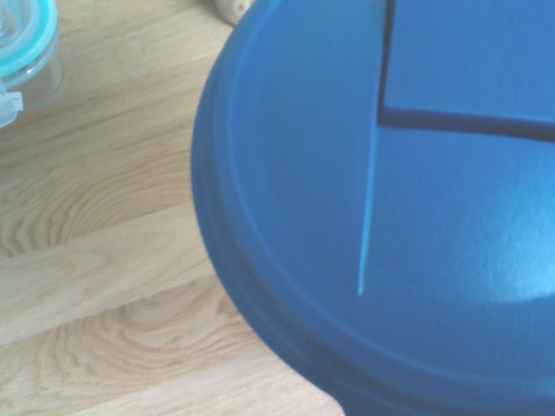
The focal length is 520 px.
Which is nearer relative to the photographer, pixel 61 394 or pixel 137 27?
pixel 61 394

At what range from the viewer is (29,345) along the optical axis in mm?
312

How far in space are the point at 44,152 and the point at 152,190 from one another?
0.077 m

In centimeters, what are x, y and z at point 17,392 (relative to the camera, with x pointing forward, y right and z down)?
(30.3, -14.8, 10.5)

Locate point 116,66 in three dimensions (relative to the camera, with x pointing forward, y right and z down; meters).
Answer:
(0.371, -0.112, -0.100)

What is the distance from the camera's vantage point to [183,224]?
1.107 ft

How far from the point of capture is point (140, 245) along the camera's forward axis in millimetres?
332

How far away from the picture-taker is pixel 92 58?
37.3 centimetres

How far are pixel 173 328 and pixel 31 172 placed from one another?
0.140m

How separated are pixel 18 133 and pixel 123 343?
161mm

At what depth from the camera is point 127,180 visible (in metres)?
0.346

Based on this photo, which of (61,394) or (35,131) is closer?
(61,394)

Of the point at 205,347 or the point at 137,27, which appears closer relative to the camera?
the point at 205,347

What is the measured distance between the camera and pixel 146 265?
328mm

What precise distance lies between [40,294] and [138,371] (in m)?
0.077

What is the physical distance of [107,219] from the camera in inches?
13.29

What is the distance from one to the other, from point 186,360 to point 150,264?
0.063 meters

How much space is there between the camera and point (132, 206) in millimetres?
341

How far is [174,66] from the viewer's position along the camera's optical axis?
0.371m

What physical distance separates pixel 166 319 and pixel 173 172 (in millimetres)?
96

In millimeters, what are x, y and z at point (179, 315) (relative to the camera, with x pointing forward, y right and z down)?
(319, -59, 64)
